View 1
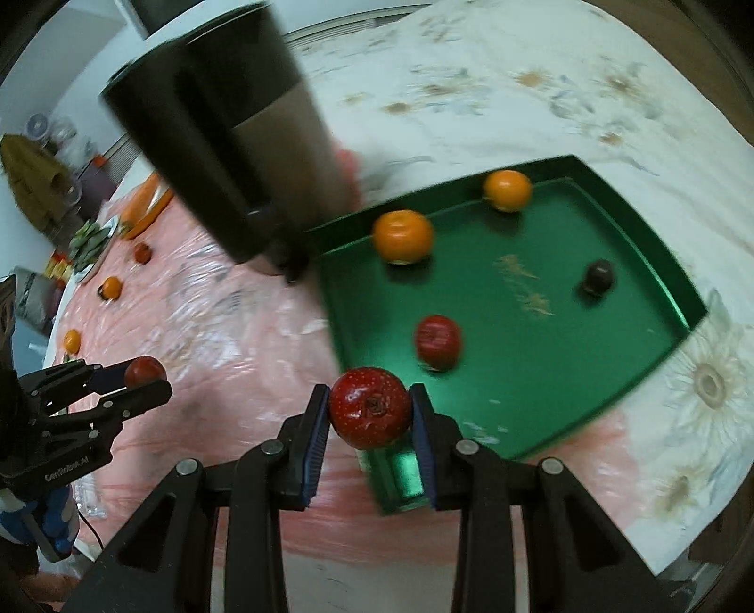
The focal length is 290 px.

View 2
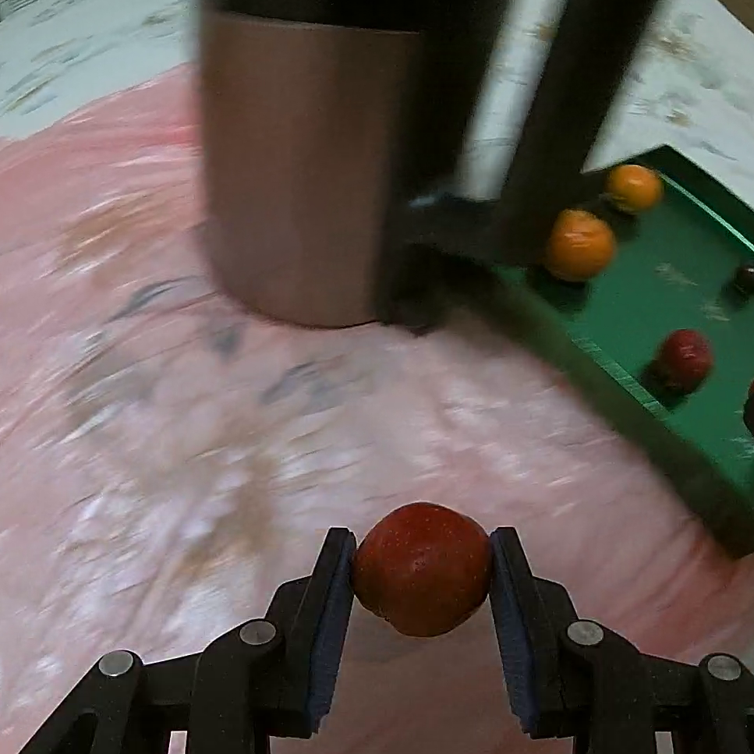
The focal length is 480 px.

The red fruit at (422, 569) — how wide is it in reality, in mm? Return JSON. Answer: {"estimate_mm": 32}
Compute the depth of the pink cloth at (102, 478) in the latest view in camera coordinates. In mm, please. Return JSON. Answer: {"estimate_mm": 171}
